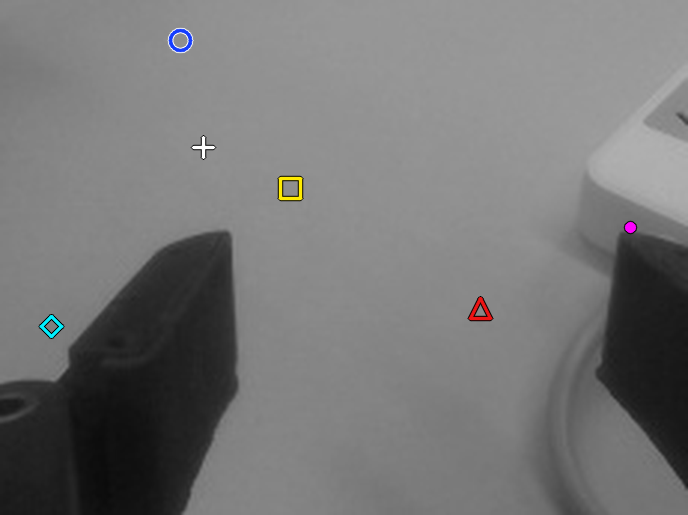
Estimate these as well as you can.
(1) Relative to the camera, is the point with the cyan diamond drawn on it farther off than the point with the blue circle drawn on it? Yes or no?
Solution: no
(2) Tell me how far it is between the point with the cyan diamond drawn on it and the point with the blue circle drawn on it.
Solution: 179 millimeters
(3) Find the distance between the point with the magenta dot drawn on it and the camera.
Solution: 199 millimeters
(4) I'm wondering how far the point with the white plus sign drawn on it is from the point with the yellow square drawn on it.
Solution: 51 millimeters
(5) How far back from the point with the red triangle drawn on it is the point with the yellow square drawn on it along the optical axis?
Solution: 47 millimeters
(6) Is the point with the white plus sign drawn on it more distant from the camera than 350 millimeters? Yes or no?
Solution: no
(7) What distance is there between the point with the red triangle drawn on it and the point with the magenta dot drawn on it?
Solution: 53 millimeters
